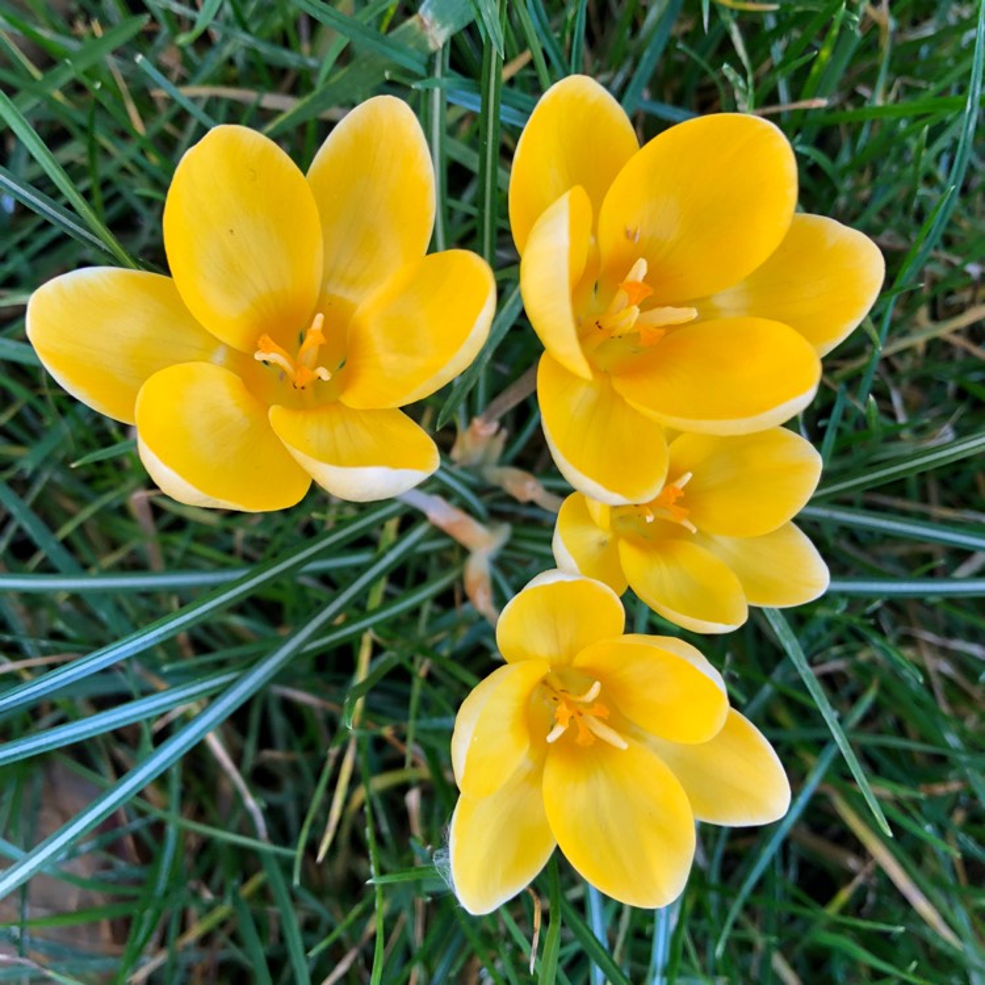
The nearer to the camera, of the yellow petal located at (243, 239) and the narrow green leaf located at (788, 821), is the yellow petal.
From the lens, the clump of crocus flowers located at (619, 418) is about 20.6 centimeters away.
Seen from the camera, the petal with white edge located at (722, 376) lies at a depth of 20.5 centimeters.
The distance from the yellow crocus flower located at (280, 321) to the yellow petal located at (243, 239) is 1.6 centimeters.
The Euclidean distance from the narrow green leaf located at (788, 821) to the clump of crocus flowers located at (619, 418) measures 9.7 centimeters.
